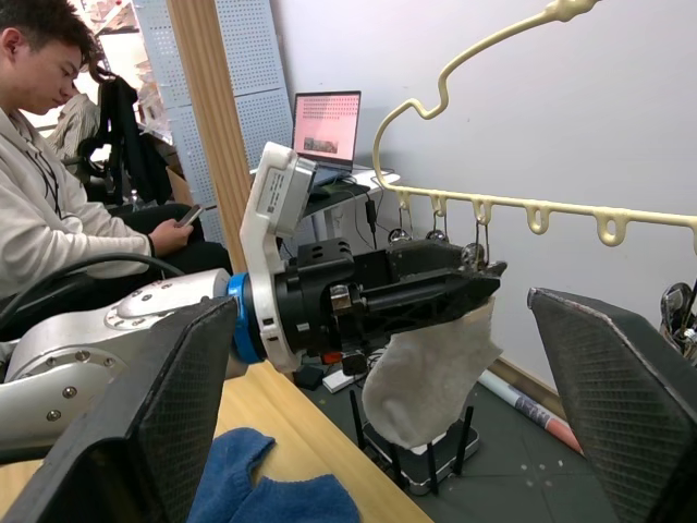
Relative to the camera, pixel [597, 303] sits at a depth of 8.5 cm.
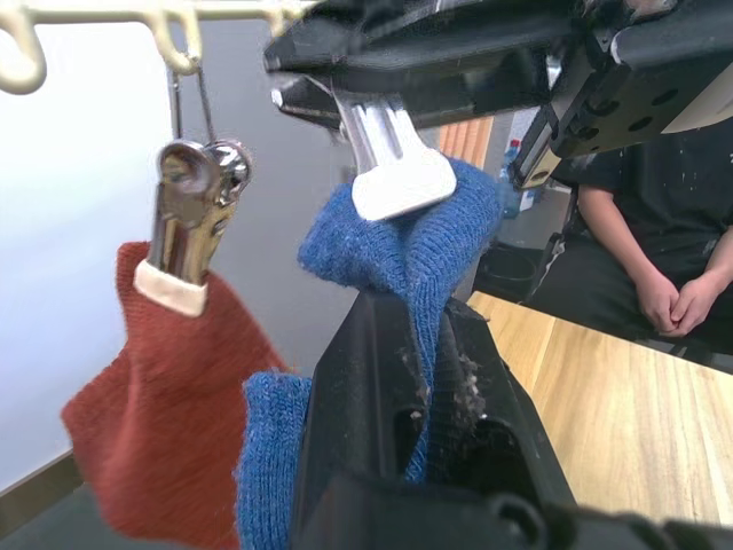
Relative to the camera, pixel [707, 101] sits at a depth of 11.2 cm.
